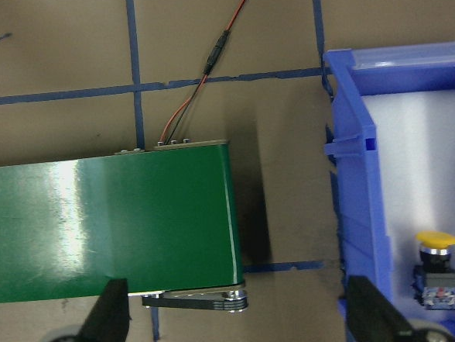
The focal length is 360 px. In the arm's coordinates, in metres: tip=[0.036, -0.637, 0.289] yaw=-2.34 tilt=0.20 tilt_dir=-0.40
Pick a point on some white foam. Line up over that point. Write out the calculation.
White foam: at (414, 122)
Where the gripper would land: (236, 224)
Error right in the picture ~ 0.203 m
Error up in the picture ~ 0.108 m
Picture right, in the arm's axes = (cos(yaw), sin(yaw)) = (cos(-2.34), sin(-2.34)) = (-0.696, -0.718)
Picture up, in the arm's axes = (-sin(yaw), cos(yaw)) = (0.718, -0.696)
Move = error right * picture right + error up * picture up = 0.203 * (-0.696, -0.718) + 0.108 * (0.718, -0.696) = (-0.064, -0.221) m
New position = tip + move = (0.036, -0.637) + (-0.064, -0.221) = (-0.028, -0.858) m
Distance to move = sqrt((-0.064)**2 + (-0.221)**2) = 0.230 m
Lined up already (within 0.02 m)? 0.230 >= 0.02, so no
